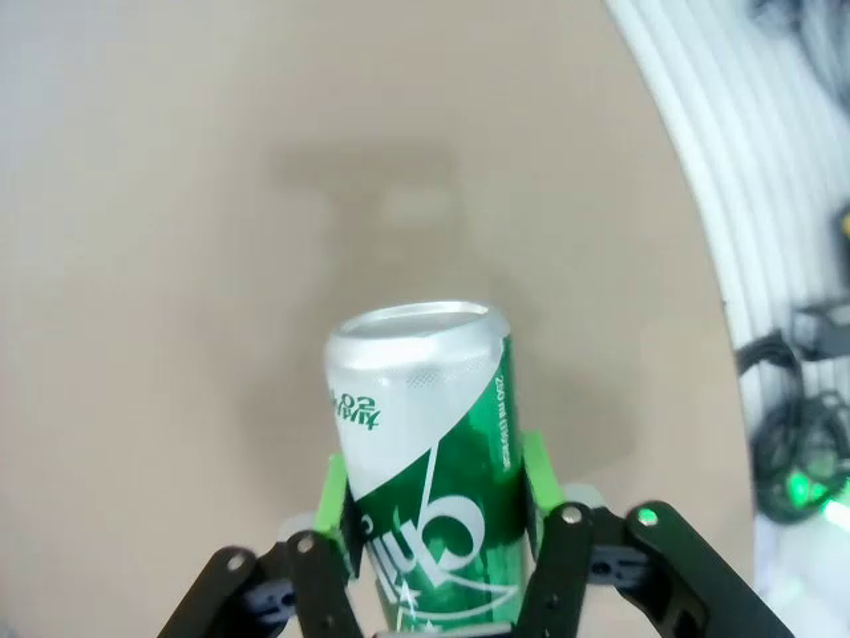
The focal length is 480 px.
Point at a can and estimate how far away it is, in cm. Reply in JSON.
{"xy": [420, 382], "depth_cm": 11.1}
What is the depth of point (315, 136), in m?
0.180
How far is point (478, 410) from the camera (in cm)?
11.6
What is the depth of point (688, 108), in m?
0.313
